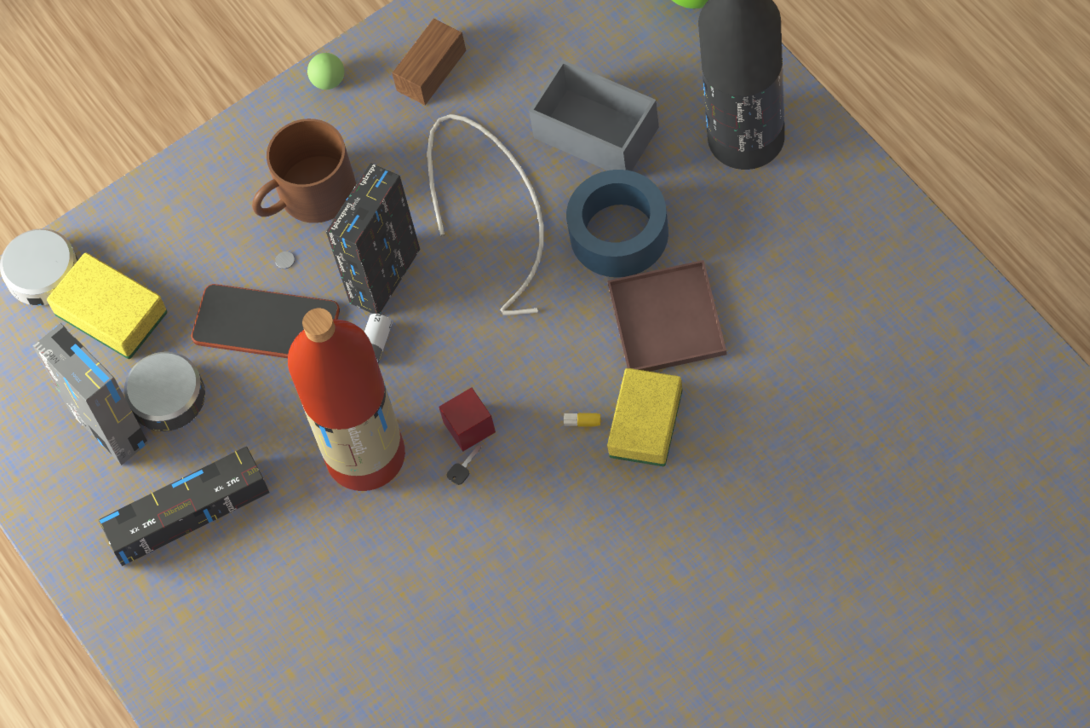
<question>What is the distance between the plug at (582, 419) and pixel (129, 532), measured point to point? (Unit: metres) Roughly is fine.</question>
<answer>0.5 metres</answer>
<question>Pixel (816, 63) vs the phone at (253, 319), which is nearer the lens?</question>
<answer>The phone at (253, 319)</answer>
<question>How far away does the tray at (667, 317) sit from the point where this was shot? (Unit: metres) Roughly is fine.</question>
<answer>3.1 metres</answer>
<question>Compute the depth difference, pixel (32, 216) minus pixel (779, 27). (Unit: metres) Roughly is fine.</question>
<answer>1.2 metres</answer>
